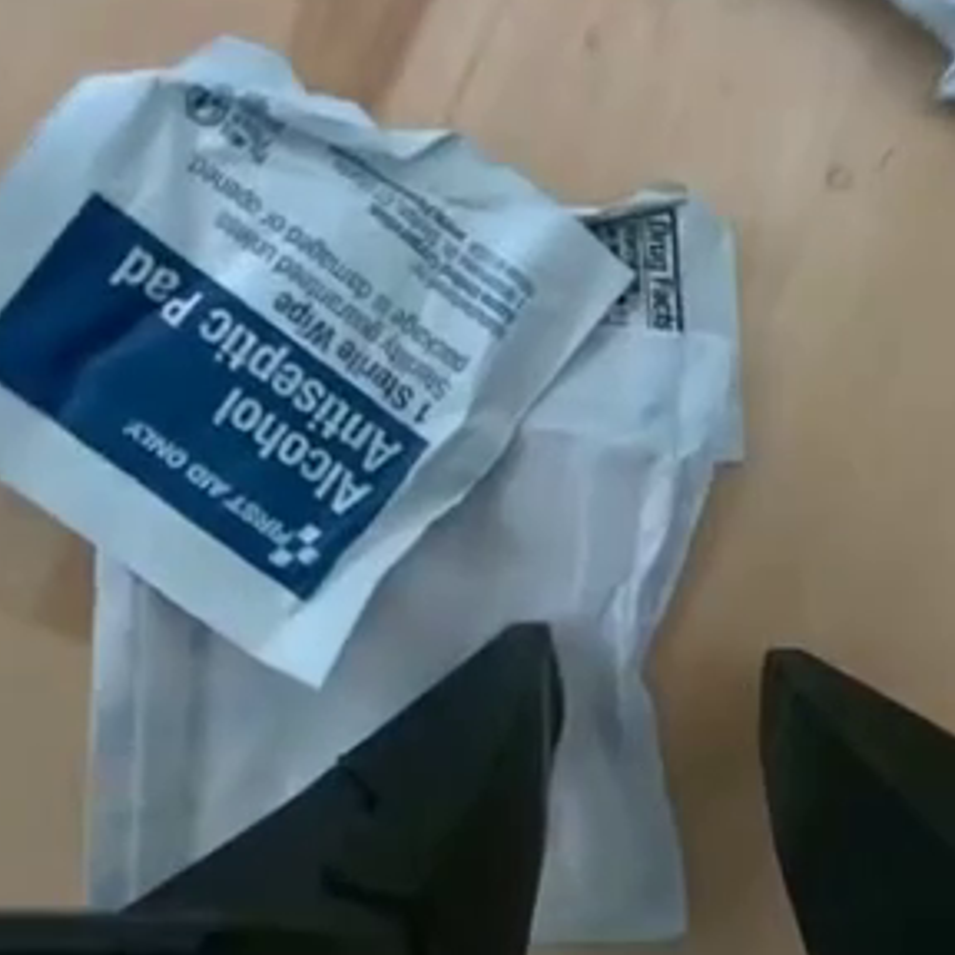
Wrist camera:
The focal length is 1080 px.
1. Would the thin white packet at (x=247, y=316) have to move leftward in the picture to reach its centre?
No.
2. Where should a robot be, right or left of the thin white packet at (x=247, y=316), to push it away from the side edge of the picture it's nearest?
Left.
